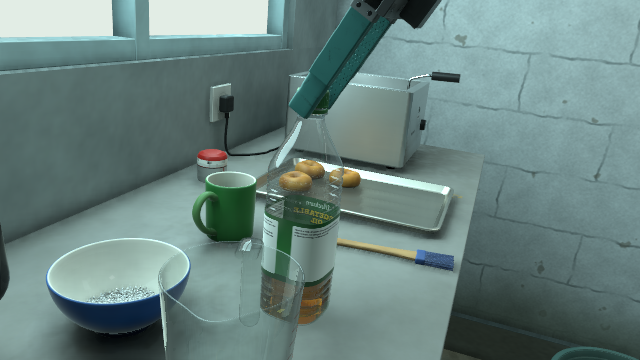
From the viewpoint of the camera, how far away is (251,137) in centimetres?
140.6

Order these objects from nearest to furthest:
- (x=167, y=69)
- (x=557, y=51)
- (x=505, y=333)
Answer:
1. (x=167, y=69)
2. (x=557, y=51)
3. (x=505, y=333)

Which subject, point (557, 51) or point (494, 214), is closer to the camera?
point (557, 51)

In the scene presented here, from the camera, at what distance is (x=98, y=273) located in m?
0.606

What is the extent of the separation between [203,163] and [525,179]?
4.108ft

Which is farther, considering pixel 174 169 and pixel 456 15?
pixel 456 15

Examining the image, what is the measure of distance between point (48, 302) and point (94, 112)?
0.357 meters

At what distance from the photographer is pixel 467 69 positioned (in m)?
1.773

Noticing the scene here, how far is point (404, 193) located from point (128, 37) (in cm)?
63.4

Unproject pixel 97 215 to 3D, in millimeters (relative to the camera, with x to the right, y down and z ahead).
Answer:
(-375, 60, 843)

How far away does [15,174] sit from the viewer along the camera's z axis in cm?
71.9

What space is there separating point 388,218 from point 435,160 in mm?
491

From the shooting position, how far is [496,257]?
1.919 meters

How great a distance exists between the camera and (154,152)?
3.311 feet

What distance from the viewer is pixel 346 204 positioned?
99.3 cm

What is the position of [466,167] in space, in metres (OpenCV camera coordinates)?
(0.392, -0.033, 1.339)

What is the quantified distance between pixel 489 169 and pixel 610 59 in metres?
0.521

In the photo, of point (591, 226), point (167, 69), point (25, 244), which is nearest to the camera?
point (25, 244)

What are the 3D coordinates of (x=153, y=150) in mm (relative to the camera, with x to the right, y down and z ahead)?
(-334, -59, 1005)

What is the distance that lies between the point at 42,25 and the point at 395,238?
673 mm

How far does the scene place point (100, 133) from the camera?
0.860 metres

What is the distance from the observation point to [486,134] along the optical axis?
5.938ft

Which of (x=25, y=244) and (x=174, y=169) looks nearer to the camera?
(x=25, y=244)
